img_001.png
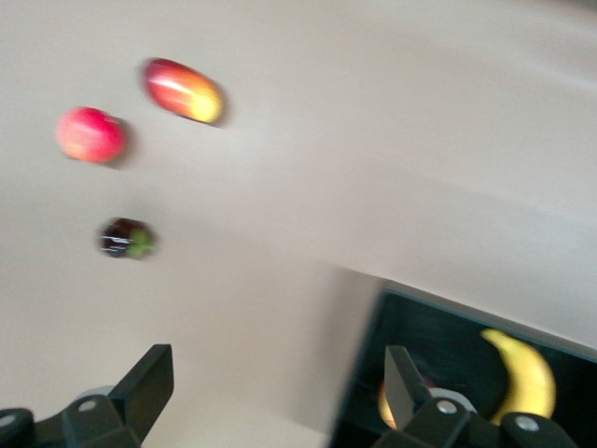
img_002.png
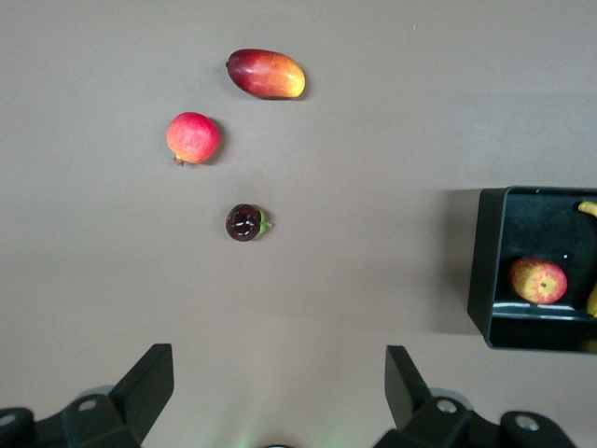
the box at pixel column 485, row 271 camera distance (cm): 55.2
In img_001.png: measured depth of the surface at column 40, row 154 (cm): 59.1
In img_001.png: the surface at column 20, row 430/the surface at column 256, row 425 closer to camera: surface at column 20, row 430
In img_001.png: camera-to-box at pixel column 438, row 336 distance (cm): 50.1
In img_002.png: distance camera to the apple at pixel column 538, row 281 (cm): 54.5
